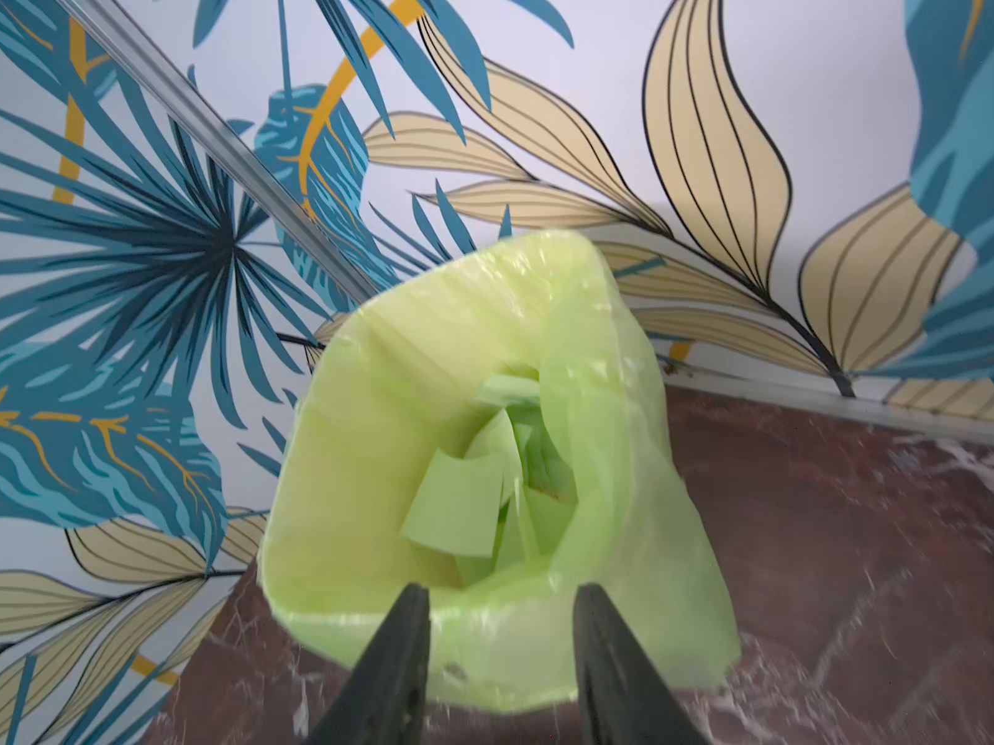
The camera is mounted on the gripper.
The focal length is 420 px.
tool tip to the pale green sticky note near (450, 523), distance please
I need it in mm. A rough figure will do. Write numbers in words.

Two hundred forty millimetres

